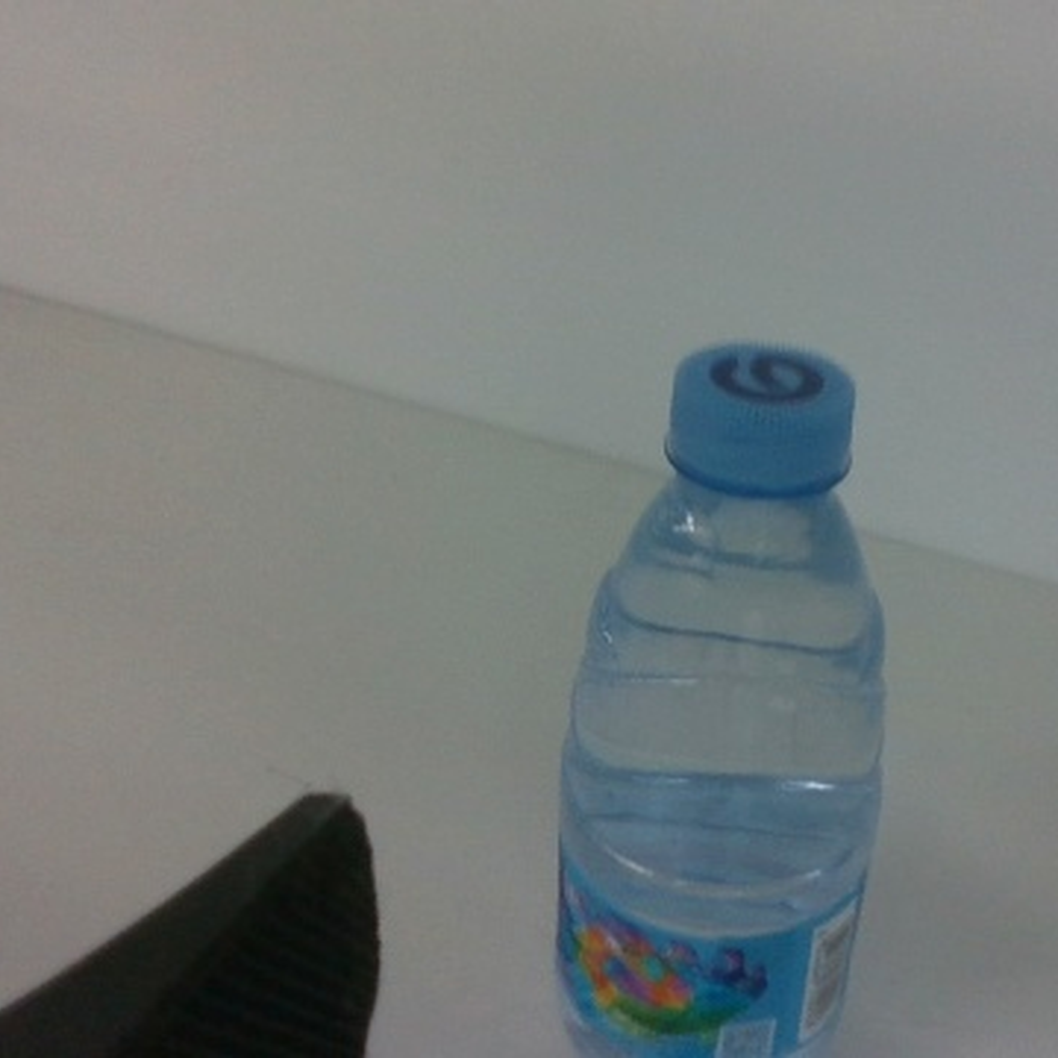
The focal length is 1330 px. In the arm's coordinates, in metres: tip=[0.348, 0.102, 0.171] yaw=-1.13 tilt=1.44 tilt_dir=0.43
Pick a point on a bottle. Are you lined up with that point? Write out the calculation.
Bottle: pixel (718, 768)
Spot straight below the gripper: below the picture
Offset right in the picture ≈ 0.002 m
Offset up in the picture ≈ 0.110 m
Picture right, in the arm's axes = (cos(yaw), sin(yaw)) = (cos(-1.13), sin(-1.13)) = (0.427, -0.904)
Picture up, in the arm's axes = (-sin(yaw), cos(yaw)) = (0.904, 0.427)
Move = offset right × picture right + offset up × picture up = 0.002 × (0.427, -0.904) + 0.110 × (0.904, 0.427) = (0.100, 0.045) m
Target = tip + move = (0.348, 0.102) + (0.100, 0.045) = (0.448, 0.147) m
Length of the move = √(0.100² + 0.045²) = 0.110 m
Lined up (within 0.02 m)? 0.110 ≥ 0.02, so no
